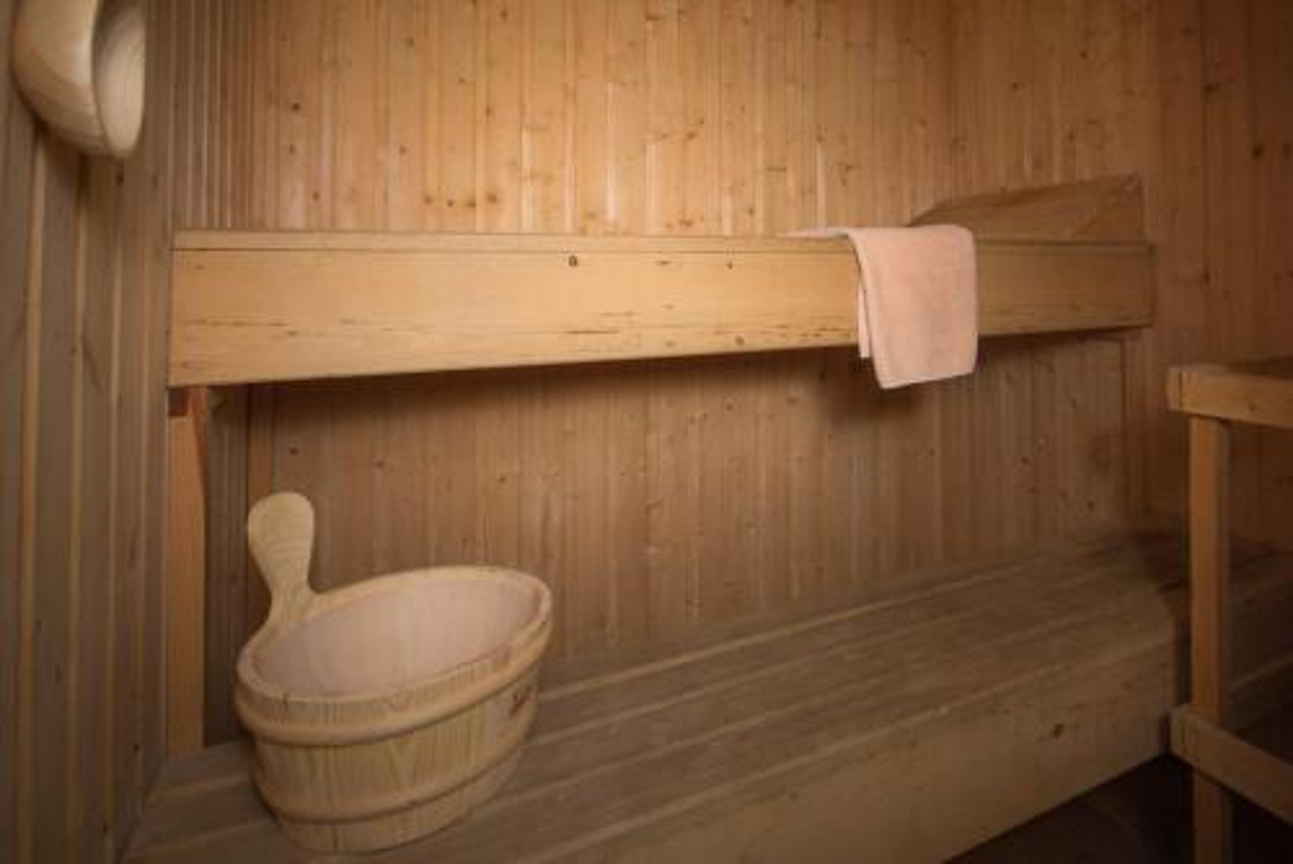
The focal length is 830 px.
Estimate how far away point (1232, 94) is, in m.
1.296
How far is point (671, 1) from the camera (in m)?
1.345
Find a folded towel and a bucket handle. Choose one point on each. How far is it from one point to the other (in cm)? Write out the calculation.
Folded towel: pixel (914, 301), depth: about 100.4 cm
Bucket handle: pixel (283, 552), depth: about 82.3 cm
Difference across the image: about 73.9 cm
Depth difference = 100.4 - 82.3 = 18.1 cm
Straight-line distance = sqrt(difference across the image^2 + depth difference^2) = sqrt(73.9^2 + 18.1^2) = 76.1 cm
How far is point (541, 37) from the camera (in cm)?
123.9
